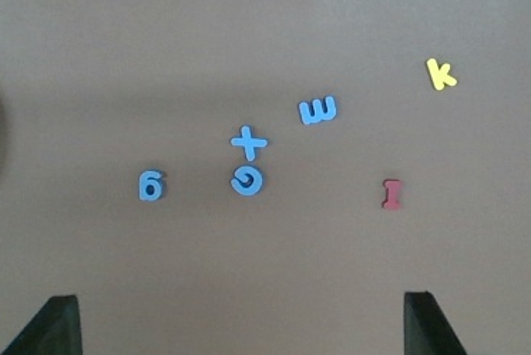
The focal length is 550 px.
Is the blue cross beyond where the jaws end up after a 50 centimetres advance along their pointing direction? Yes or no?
no
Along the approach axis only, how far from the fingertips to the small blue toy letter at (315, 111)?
41.4 centimetres
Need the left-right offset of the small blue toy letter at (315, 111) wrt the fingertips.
5.2 centimetres to the right
